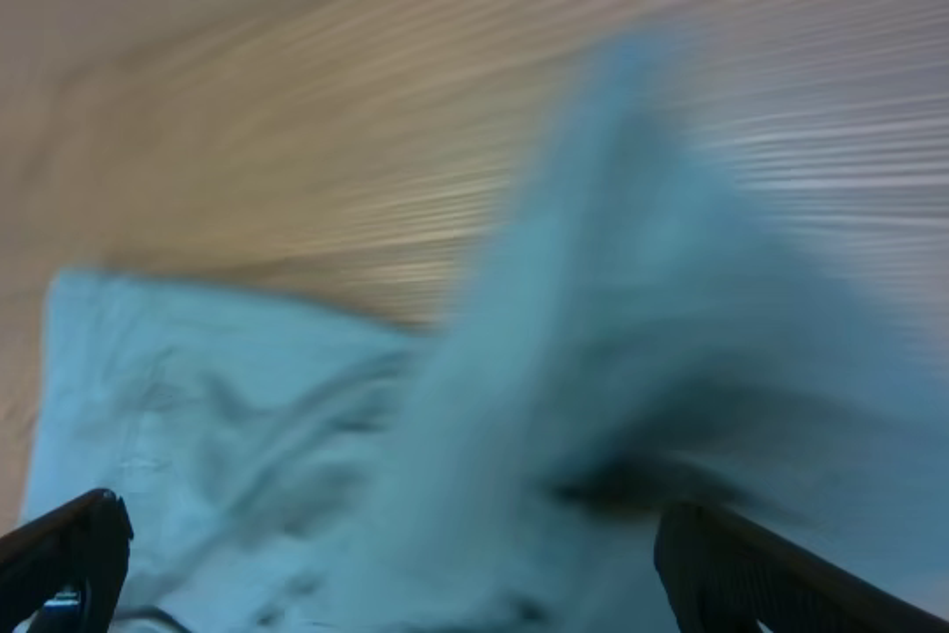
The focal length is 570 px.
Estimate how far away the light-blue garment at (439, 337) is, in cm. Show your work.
Physical size ≈ 45.2 cm
Edges: (46, 345), (891, 328)
Size in pixels = √((891 − 46)² + (345 − 328)²) = 845 px
Distance from the camera = focal length × physical size / size in pixels = 570 × 45.2 / 845 = 30.5 cm
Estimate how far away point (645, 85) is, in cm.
25.8
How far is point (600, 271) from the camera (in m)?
0.261
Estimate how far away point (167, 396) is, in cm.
33.9
